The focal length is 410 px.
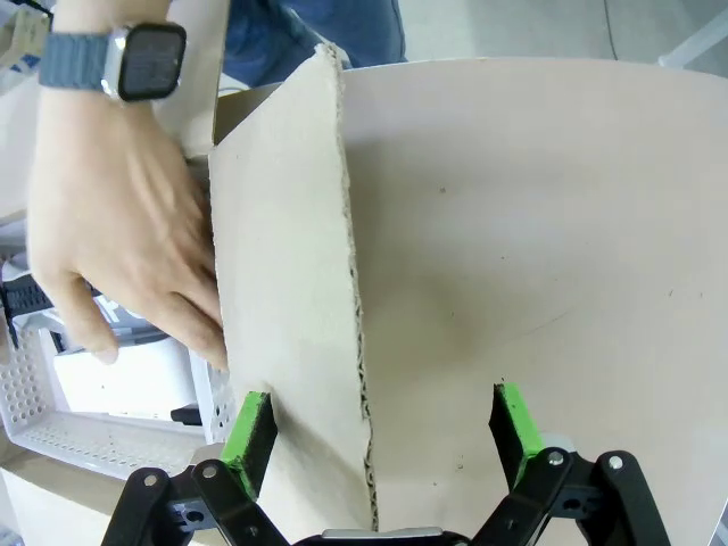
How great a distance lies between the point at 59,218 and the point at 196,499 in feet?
0.546

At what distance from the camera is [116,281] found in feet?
0.662

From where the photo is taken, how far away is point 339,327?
0.108 m

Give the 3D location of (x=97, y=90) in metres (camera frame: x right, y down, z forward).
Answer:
(-0.123, -0.093, 0.154)

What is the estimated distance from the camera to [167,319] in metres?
0.220

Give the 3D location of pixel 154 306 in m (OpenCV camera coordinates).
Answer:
(-0.114, 0.012, 0.214)

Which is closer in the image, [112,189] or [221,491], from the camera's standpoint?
[221,491]

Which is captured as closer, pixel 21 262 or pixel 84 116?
pixel 84 116

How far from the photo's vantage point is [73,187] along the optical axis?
0.169 m

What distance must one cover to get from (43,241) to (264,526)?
190 millimetres

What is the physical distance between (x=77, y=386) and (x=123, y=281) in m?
0.258

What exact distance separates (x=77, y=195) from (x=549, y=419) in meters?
0.344

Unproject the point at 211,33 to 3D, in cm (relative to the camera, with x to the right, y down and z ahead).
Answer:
(-10.1, -17.4, 23.8)

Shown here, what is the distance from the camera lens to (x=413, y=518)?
32.9 cm

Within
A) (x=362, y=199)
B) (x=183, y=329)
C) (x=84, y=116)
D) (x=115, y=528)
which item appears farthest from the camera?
(x=362, y=199)

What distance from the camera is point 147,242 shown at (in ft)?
0.662

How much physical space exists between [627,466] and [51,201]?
25.4 centimetres

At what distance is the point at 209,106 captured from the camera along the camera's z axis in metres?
0.233

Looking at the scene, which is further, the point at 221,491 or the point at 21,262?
the point at 21,262

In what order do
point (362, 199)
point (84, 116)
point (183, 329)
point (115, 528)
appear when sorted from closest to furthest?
point (115, 528), point (84, 116), point (183, 329), point (362, 199)

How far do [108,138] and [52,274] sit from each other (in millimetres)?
81

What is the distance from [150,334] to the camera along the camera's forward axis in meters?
0.336

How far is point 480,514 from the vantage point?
0.314 meters
